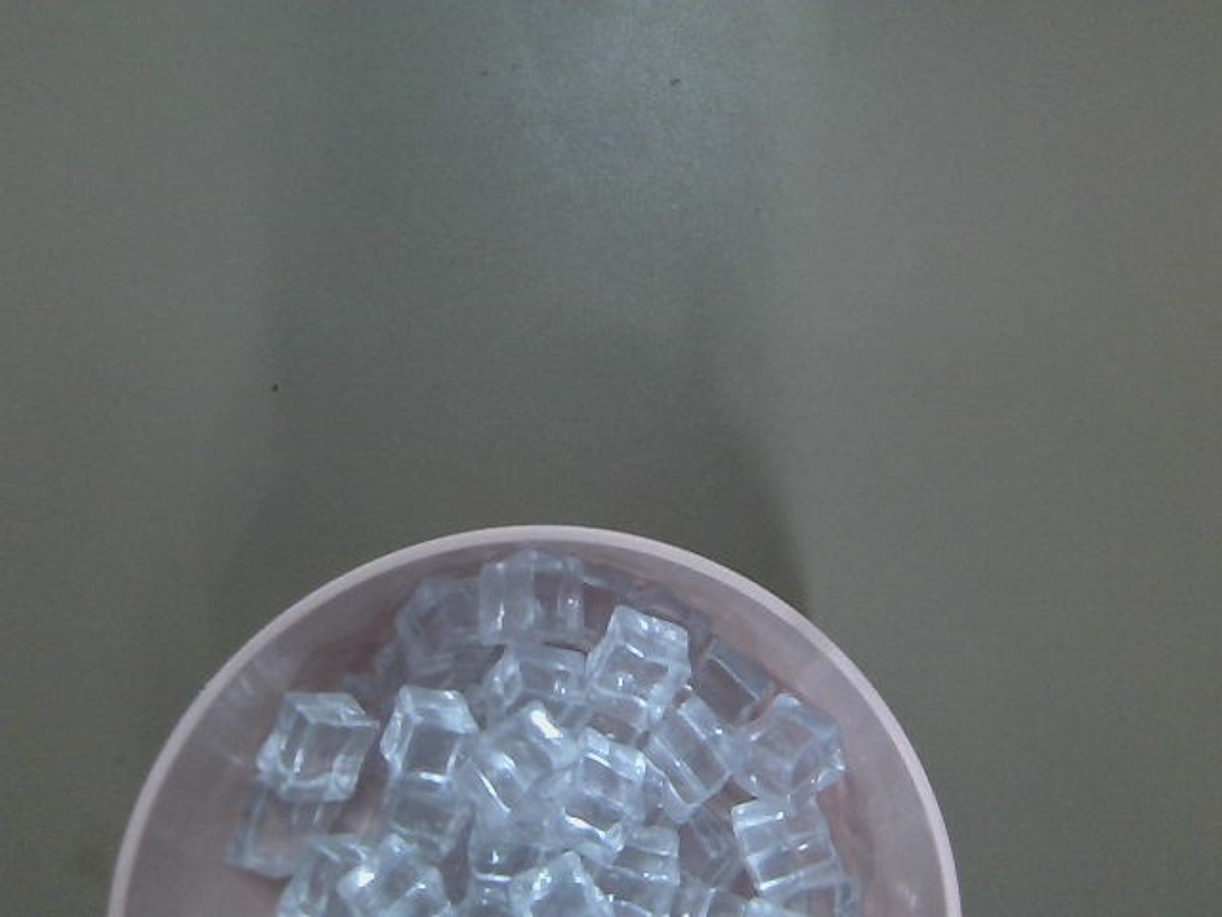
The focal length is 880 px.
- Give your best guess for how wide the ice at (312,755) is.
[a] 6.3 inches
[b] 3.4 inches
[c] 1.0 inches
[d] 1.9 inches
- c
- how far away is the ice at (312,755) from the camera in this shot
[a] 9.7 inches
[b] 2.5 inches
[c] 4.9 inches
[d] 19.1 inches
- a
